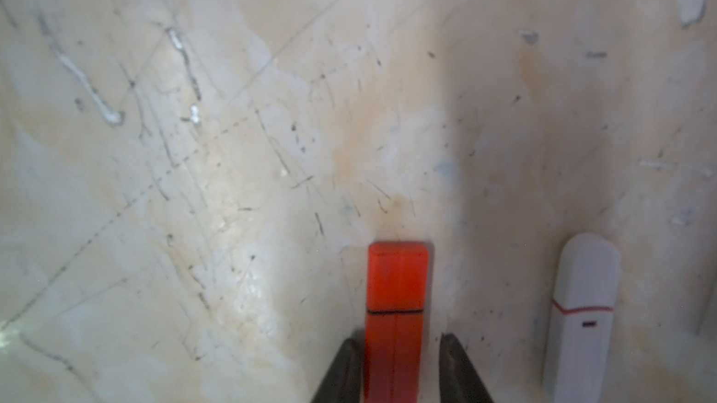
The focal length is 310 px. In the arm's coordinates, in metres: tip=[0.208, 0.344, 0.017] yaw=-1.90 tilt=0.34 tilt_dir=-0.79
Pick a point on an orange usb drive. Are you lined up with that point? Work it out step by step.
Orange usb drive: at (395, 337)
Going straight down, the gripper lands at: (400, 355)
Offset right in the picture: about -0.002 m
Offset up in the picture: about 0.008 m
Picture right, in the arm's axes = (cos(yaw), sin(yaw)) = (cos(-1.90), sin(-1.90)) = (-0.323, -0.946)
Picture up, in the arm's axes = (-sin(yaw), cos(yaw)) = (0.946, -0.323)
Move = offset right * picture right + offset up * picture up = -0.002 * (-0.323, -0.946) + 0.008 * (0.946, -0.323) = (0.008, -0.001) m
Target = tip + move = (0.208, 0.344) + (0.008, -0.001) = (0.216, 0.343) m
Distance to move = sqrt(0.008^2 + (-0.001)^2) = 0.008 m
Lined up (within 0.02 m)? 0.008 < 0.02, so yes
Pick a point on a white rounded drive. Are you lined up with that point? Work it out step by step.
White rounded drive: at (581, 323)
Going straight down, the gripper lands at: (400, 355)
Offset right in the picture: about 0.058 m
Offset up in the picture: about 0.006 m
Picture right, in the arm's axes = (cos(yaw), sin(yaw)) = (cos(-1.90), sin(-1.90)) = (-0.323, -0.946)
Picture up, in the arm's axes = (-sin(yaw), cos(yaw)) = (0.946, -0.323)
Move = offset right * picture right + offset up * picture up = 0.058 * (-0.323, -0.946) + 0.006 * (0.946, -0.323) = (-0.013, -0.057) m
Target = tip + move = (0.208, 0.344) + (-0.013, -0.057) = (0.195, 0.287) m
Distance to move = sqrt((-0.013)^2 + (-0.057)^2) = 0.058 m
Lined up (within 0.02 m)? 0.058 >= 0.02, so no
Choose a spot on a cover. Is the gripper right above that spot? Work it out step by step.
Cover: at (398, 277)
Going straight down, the gripper lands at: (400, 355)
Offset right in the picture: about -0.001 m
Offset up in the picture: about 0.025 m
Picture right, in the arm's axes = (cos(yaw), sin(yaw)) = (cos(-1.90), sin(-1.90)) = (-0.323, -0.946)
Picture up, in the arm's axes = (-sin(yaw), cos(yaw)) = (0.946, -0.323)
Move = offset right * picture right + offset up * picture up = -0.001 * (-0.323, -0.946) + 0.025 * (0.946, -0.323) = (0.024, -0.007) m
Target = tip + move = (0.208, 0.344) + (0.024, -0.007) = (0.232, 0.337) m
Distance to move = sqrt(0.024^2 + (-0.007)^2) = 0.025 m
Lined up (within 0.02 m)? 0.025 >= 0.02, so no
